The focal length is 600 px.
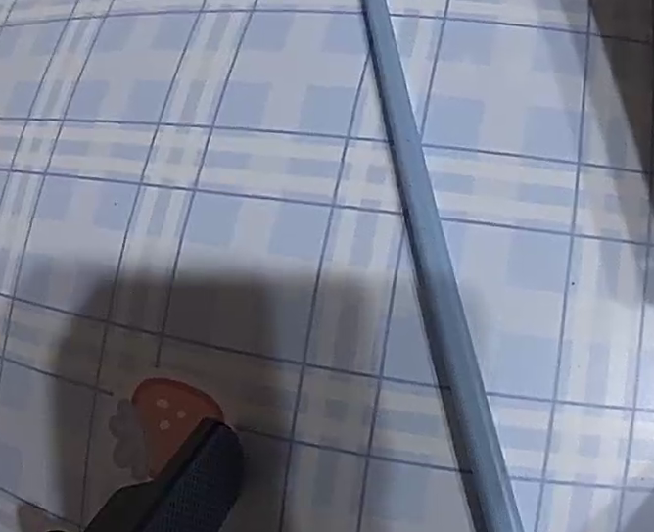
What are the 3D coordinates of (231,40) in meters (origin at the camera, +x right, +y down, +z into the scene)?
(-0.027, -0.057, 0.148)

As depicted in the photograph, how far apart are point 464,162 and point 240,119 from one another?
5.5 cm

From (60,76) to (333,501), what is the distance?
0.14m

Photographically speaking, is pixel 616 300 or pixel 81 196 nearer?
pixel 616 300

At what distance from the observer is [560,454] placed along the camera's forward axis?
0.11 meters

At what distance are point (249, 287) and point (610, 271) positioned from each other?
76mm

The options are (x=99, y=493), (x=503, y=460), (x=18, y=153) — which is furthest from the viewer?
(x=18, y=153)

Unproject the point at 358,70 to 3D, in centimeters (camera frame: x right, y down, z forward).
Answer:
(0.6, -4.6, 13.7)

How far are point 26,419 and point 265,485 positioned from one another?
0.07 meters

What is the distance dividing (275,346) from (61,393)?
6.0 centimetres

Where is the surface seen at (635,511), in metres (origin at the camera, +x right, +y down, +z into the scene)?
(0.058, 0.049, 0.100)

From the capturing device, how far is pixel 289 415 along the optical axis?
123mm

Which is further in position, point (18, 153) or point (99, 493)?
point (18, 153)

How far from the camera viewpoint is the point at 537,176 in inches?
4.72

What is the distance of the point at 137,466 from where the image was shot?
0.13m

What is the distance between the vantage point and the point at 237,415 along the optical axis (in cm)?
12.6

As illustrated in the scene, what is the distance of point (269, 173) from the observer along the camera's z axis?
13.6 cm

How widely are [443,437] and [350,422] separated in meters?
0.02

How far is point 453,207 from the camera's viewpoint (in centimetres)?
12.3

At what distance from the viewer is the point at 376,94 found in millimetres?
134

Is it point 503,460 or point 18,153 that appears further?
point 18,153

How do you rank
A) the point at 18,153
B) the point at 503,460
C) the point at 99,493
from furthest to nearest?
the point at 18,153 → the point at 99,493 → the point at 503,460

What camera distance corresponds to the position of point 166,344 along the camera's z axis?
0.438 feet
